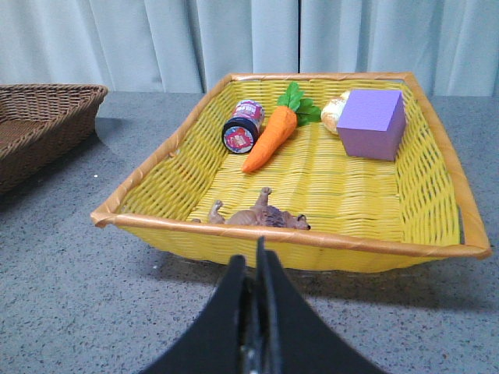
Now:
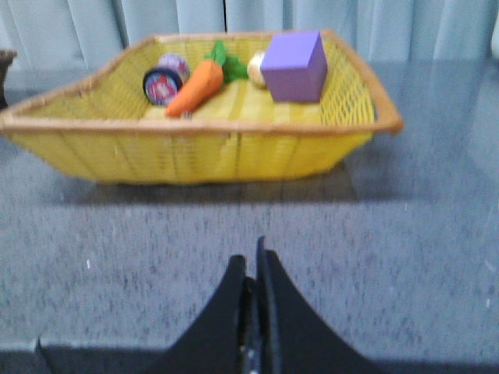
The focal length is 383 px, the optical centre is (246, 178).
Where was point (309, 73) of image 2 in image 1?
[387, 135]
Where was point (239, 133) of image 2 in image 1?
[323, 243]
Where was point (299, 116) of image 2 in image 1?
[373, 179]
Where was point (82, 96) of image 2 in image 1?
[170, 156]
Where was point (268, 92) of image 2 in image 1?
[341, 143]
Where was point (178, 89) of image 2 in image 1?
[254, 140]
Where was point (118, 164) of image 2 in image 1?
[207, 250]
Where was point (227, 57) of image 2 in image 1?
[301, 100]
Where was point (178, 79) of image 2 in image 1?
[254, 129]
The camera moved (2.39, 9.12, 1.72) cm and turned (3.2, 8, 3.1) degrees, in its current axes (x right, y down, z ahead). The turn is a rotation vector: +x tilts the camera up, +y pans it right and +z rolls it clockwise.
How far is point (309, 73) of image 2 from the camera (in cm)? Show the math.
In image 1: (387, 135)
Lens distortion: small
Corrected for the turn = (387, 135) rotated by (-3.2, -8, -3.1) degrees = (327, 152)
Disparity in y = 152 − 73 = 79 px
Pixels from centre = 152 − 178 = -26 px
Depth = (focal length × move down − pixels from centre × move ahead) ÷ disparity = (383 × 9.12 − (-26) × 1.72) ÷ 79 = (3492.96 − (-44.72)) ÷ 79 = 3537.68 ÷ 79 = 44.8 cm
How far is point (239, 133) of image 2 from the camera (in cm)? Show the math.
In image 1: (323, 243)
Lens distortion: small
Corrected for the turn = (323, 243) rotated by (-3.2, -8, -3.1) degrees = (273, 261)
Disparity in y = 261 − 133 = 128 px
Pixels from centre = 261 − 178 = 83 px
Depth = (focal length × move down − pixels from centre × move ahead) ÷ disparity = (383 × 9.12 − 83 × 1.72) ÷ 128 = (3492.96 − 142.76) ÷ 128 = 3350.2 ÷ 128 = 26.2 cm
